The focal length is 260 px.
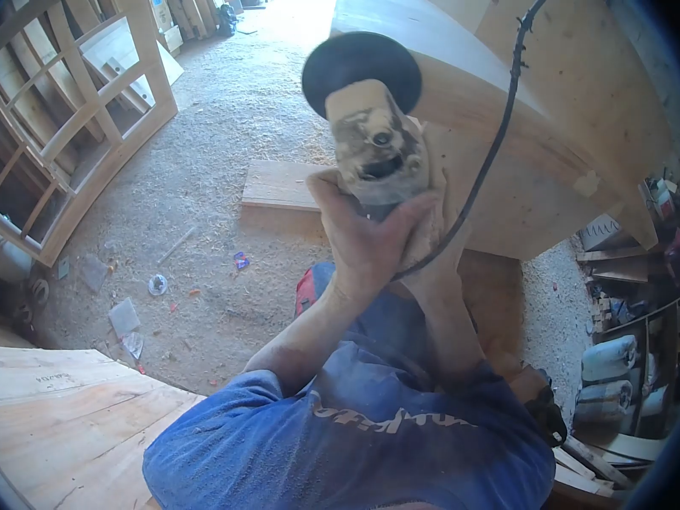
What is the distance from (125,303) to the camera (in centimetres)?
75.4

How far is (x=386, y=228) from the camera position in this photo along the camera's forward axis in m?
0.229

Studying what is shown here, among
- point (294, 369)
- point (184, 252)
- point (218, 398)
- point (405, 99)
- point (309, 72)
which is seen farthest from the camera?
point (184, 252)

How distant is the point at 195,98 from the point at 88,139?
722 millimetres

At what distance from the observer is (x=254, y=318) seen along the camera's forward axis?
0.871 m

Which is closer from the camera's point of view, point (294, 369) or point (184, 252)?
point (294, 369)

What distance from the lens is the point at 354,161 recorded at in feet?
0.644

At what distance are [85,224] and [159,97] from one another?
30.61 inches

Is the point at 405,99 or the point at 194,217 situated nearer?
the point at 405,99

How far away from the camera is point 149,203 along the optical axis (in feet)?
2.980

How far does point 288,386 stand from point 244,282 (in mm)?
634

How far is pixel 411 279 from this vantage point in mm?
274

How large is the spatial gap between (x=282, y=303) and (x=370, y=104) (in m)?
0.828

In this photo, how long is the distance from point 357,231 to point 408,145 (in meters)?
0.090

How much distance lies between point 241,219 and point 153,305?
49.6cm

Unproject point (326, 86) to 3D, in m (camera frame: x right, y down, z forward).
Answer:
(-0.008, -0.147, 0.194)

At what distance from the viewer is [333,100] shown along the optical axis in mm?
174

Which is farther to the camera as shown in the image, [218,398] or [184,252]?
[184,252]

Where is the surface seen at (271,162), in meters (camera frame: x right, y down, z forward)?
(-0.294, -0.402, 1.056)

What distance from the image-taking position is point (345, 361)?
1.644 feet

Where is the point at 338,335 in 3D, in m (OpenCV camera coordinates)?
(-0.001, 0.098, 0.310)

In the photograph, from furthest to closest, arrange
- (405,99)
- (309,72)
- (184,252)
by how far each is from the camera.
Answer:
(184,252), (405,99), (309,72)

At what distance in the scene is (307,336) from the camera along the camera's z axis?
0.310 metres
